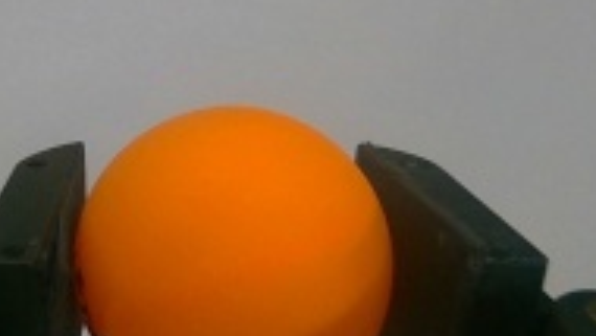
### Find the depth of the spot at (434, 114). Tell me briefly.
32.8cm from the camera.

### Distance of the spot at (588, 202) relative to the spot at (318, 80)? Tell me briefly.
The distance is about 12.9cm.

### closer one? the spot at (123, 10) / the spot at (79, 287)
Tell me briefly.
It looks like the spot at (79, 287) is nearer.

### Guess how far the spot at (249, 61) is from the lens. Tell me briefly.
Maybe 30.8cm.

